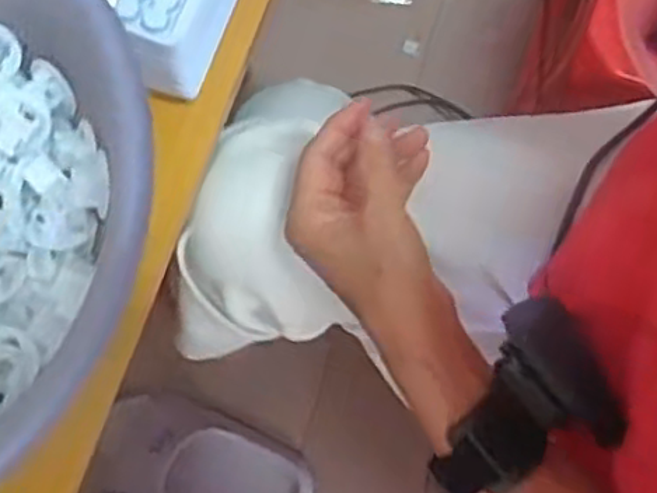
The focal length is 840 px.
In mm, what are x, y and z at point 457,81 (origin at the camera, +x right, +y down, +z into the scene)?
(158, -202, 998)

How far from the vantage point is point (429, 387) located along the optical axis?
1.270 feet

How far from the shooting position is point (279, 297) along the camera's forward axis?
0.488 meters

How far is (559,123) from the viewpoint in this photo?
519 millimetres

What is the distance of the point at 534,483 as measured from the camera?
15.09 inches

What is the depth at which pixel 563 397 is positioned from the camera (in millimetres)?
400

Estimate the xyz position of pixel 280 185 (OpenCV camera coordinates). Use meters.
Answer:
(-0.026, -0.036, 0.470)

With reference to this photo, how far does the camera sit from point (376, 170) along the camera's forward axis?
42.0 centimetres

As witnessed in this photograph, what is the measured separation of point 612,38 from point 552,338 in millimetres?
403

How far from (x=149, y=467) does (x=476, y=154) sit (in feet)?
1.798

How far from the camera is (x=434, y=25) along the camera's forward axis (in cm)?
101.4

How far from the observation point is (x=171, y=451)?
85.3 centimetres

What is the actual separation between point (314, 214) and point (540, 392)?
0.443 feet

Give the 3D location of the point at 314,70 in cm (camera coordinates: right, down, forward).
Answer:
(-1.7, -21.6, 100.2)

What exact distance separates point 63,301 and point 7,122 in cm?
9.8

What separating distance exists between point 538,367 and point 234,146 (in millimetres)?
207

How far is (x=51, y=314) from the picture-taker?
1.269ft
